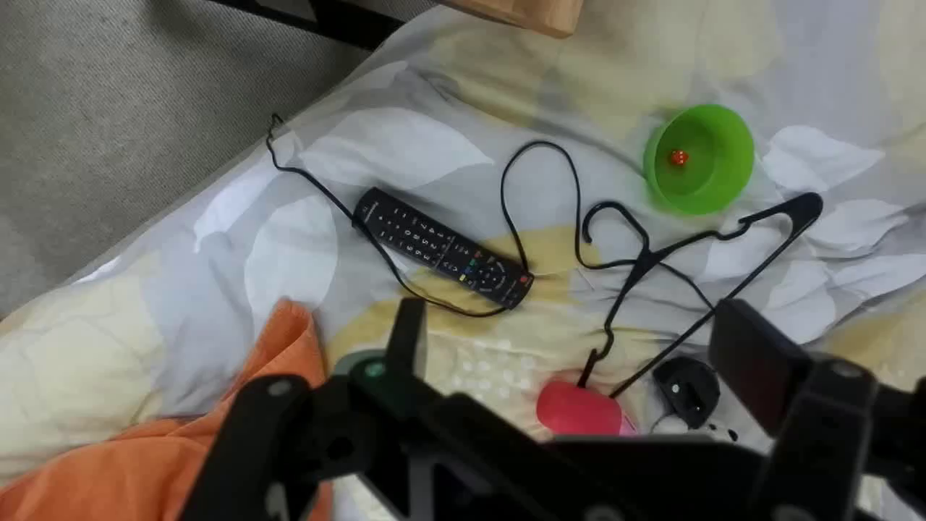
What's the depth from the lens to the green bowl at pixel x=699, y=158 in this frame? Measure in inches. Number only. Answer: 24.3
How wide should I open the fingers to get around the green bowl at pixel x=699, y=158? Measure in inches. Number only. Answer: 4.8
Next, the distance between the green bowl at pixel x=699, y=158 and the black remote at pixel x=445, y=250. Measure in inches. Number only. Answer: 12.4
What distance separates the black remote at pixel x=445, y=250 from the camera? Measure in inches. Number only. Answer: 22.7
